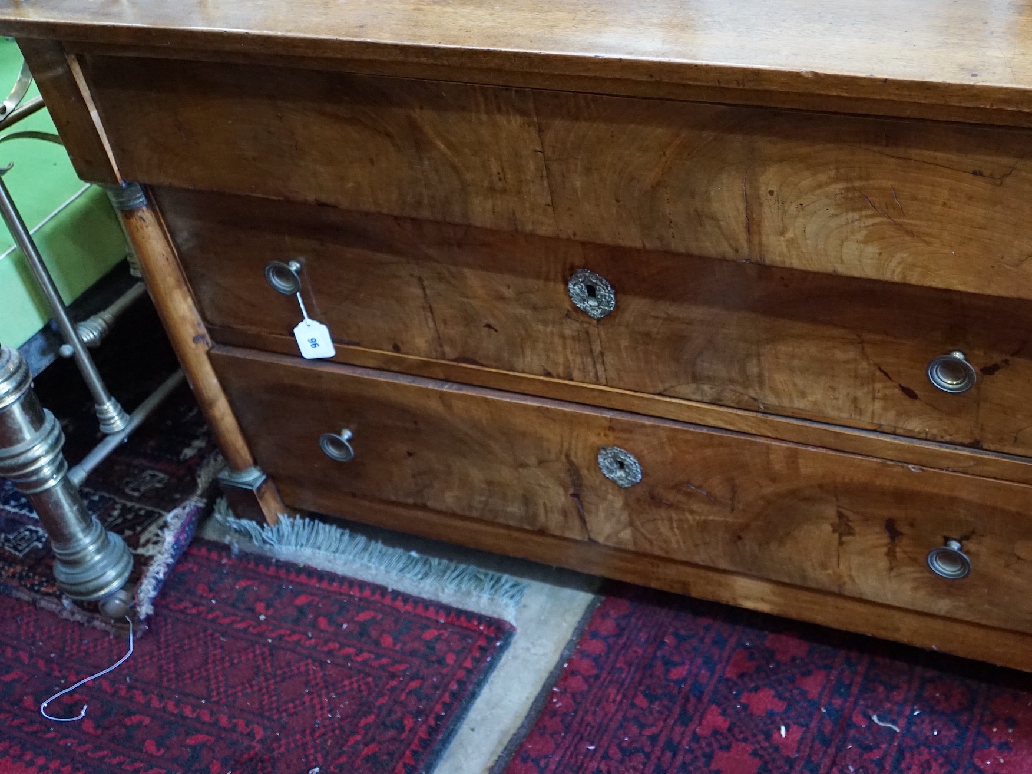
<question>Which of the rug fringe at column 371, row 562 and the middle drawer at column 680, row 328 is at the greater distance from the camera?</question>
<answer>The rug fringe</answer>
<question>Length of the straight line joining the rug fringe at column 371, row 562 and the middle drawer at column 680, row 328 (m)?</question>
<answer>About 0.62m</answer>
